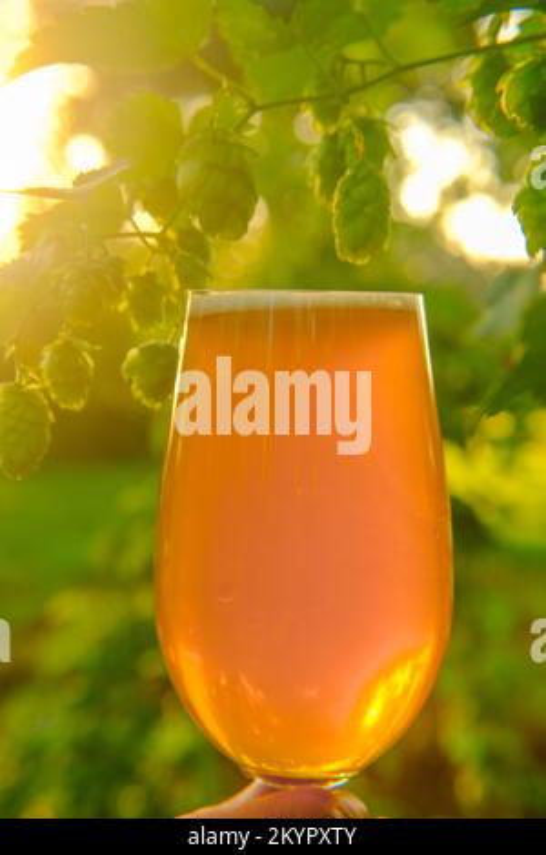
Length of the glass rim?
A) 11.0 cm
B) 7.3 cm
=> B
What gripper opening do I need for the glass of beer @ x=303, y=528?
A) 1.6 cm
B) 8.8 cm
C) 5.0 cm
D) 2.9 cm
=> B
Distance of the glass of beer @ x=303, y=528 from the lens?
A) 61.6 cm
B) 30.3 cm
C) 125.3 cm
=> A
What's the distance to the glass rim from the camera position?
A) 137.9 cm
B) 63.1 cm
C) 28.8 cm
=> B
